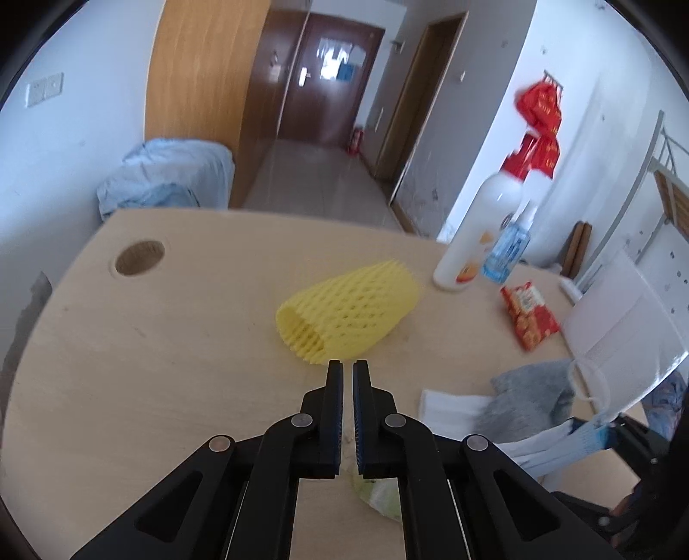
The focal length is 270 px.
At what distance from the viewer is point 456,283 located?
0.28 meters

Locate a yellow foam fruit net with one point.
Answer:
(349,312)

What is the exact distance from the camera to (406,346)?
8.63 inches

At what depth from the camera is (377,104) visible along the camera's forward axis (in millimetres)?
2755

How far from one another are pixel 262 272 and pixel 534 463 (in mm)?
262

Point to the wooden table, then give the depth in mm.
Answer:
[151,345], 154 mm

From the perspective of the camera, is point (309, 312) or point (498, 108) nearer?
point (309, 312)

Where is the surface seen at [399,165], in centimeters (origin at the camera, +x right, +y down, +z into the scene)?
(55.5, -140.5, 248.5)

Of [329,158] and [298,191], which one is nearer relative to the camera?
[298,191]

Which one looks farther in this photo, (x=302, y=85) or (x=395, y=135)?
(x=302, y=85)

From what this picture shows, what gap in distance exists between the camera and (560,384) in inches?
6.40

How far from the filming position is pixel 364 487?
124 millimetres

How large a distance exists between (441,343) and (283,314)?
0.474ft

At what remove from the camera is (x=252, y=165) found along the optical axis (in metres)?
1.77

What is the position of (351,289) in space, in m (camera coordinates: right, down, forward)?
(0.003, -0.007, 0.177)

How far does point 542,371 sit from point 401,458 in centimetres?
18.3

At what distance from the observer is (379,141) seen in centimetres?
265.6

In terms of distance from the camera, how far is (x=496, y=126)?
1059 millimetres

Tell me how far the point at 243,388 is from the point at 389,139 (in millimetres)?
2900
